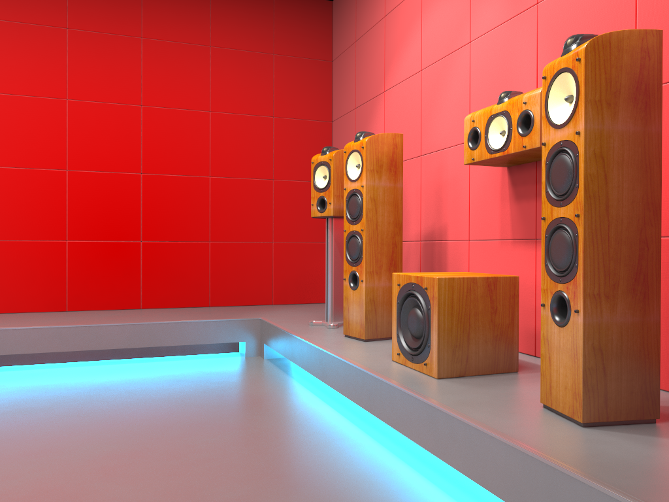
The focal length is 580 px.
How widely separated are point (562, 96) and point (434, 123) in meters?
1.66

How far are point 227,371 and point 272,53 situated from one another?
2612 mm

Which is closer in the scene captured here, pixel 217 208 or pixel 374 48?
pixel 374 48

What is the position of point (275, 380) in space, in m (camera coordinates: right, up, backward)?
(-0.32, -0.69, -3.11)

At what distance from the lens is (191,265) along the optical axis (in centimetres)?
441

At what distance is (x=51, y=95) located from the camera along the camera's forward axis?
4.06m

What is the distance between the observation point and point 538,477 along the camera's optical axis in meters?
1.29

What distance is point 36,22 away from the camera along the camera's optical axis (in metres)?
4.02

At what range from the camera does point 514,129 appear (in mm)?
2239

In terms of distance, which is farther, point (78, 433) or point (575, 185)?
point (78, 433)

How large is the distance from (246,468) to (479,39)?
2231mm

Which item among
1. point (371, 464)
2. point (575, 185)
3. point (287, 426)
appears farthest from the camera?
point (287, 426)

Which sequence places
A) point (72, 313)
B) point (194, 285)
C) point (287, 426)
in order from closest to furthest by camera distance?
1. point (287, 426)
2. point (72, 313)
3. point (194, 285)

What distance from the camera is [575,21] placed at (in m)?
2.25

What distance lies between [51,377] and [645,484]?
2.95m

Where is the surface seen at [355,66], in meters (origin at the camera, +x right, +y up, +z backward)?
(0.16, 1.37, -4.33)

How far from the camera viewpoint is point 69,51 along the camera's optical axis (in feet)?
13.4

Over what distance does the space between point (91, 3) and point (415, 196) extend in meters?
2.73

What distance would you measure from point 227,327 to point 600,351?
2.61 meters

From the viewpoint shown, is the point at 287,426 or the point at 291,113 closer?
the point at 287,426

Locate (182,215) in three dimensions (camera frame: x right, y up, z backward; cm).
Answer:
(-115, 27, -438)

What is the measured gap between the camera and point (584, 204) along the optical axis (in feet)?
4.89

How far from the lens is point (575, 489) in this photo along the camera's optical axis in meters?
1.19
